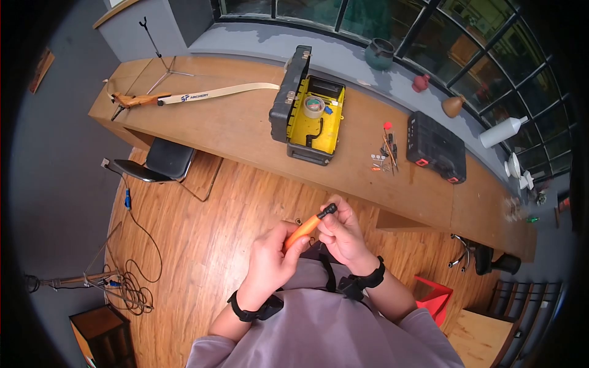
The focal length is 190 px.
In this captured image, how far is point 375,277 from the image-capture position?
32.4 cm

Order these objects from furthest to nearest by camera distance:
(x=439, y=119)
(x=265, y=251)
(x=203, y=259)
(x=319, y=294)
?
1. (x=203, y=259)
2. (x=439, y=119)
3. (x=319, y=294)
4. (x=265, y=251)

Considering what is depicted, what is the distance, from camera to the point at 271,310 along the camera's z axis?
1.038 feet

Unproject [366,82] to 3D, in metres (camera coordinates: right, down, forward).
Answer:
(0.336, -0.510, 0.756)

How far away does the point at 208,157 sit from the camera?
1.483 m

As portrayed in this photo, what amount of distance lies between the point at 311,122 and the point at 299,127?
5.5 cm

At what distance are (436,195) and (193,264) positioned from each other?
1.792m

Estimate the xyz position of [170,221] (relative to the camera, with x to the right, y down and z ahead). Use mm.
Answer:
(-1116, 291, 1384)

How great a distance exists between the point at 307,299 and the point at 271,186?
1.243m

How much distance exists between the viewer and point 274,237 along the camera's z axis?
0.285 m

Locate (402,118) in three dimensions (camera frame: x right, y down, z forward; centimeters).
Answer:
(56.0, -37.2, 83.1)

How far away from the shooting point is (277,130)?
0.549m

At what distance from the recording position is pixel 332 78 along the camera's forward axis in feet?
2.641

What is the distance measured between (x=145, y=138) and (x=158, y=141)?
135 millimetres

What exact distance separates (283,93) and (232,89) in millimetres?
409

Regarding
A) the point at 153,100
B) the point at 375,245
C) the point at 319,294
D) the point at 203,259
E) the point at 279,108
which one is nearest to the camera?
the point at 319,294

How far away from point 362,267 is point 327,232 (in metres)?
0.102

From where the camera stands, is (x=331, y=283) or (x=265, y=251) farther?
(x=331, y=283)

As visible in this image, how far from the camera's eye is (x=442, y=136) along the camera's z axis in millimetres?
751

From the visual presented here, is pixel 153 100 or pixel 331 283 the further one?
pixel 153 100

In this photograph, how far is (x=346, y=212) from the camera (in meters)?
0.332

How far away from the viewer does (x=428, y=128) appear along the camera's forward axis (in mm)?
736

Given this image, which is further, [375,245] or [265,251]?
[375,245]
